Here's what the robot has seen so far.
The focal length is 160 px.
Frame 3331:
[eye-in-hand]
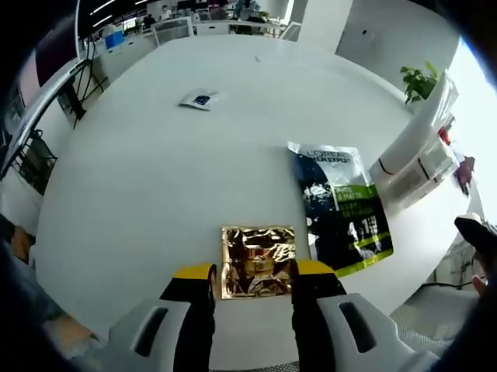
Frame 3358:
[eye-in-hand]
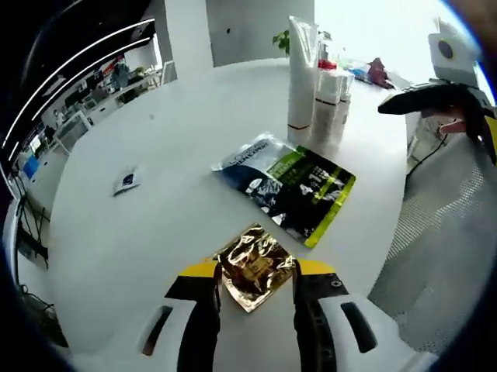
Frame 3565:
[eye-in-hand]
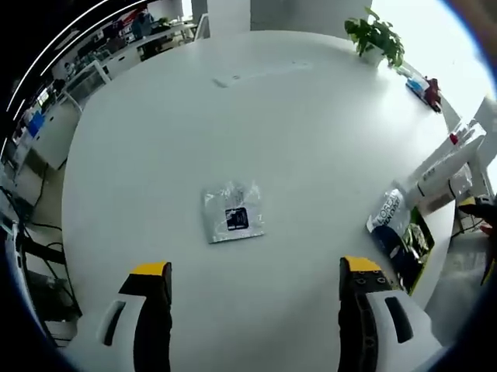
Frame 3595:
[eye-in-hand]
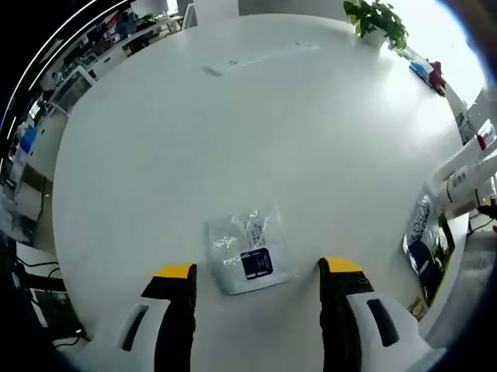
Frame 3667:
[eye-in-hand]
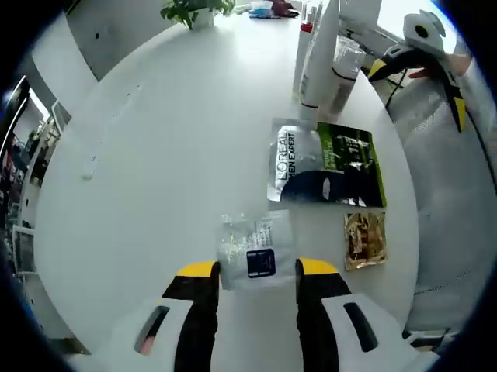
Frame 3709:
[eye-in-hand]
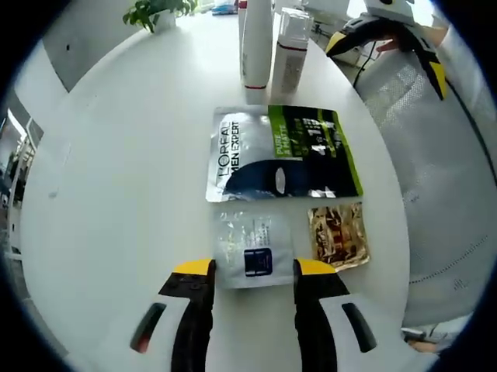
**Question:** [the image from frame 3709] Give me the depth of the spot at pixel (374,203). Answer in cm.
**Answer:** Approximately 14.7 cm.

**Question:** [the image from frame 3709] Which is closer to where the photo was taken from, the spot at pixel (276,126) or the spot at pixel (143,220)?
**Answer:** Should be the spot at pixel (143,220).

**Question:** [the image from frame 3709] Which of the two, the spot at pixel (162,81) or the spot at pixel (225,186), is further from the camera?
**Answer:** The spot at pixel (162,81) is further away.

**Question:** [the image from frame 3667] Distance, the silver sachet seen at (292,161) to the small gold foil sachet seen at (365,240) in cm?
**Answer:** Around 12.8 cm, point to point.

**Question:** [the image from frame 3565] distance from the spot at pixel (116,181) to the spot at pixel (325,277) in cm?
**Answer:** I get 30.6 cm.

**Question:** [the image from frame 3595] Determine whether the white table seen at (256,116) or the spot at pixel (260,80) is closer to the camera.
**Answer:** Looks like the white table seen at (256,116).

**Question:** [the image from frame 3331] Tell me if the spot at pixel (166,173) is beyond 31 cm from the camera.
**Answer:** no

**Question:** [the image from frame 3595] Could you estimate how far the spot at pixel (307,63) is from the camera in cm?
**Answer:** It's 23.1 cm away.

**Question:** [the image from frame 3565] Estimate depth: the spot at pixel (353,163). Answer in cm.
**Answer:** Approximately 20.2 cm.

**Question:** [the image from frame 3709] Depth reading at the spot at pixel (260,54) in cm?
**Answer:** 11.8 cm, roughly.

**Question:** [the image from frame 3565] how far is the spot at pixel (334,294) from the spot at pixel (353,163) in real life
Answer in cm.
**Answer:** It comes to 17.4 cm.

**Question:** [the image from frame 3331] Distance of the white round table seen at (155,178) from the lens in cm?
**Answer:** Depth: 15.4 cm.

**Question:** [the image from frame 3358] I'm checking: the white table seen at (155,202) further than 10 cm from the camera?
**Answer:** yes

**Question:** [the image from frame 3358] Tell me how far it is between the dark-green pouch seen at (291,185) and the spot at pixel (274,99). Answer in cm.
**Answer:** About 28.9 cm.

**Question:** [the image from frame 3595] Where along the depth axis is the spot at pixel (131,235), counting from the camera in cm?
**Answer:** 12.8 cm, roughly.

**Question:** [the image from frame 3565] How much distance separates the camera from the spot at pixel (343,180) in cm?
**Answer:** Looks like 19.0 cm.

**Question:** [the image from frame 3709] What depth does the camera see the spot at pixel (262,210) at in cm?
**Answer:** 14.2 cm or so.

